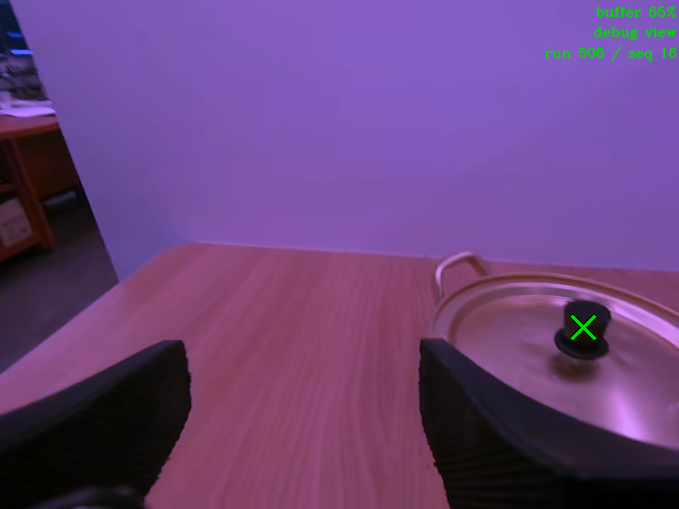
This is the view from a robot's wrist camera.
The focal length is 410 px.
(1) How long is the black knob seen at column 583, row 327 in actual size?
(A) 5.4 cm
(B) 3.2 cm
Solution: B
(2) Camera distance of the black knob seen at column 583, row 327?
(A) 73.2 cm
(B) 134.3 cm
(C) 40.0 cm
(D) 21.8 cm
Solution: D
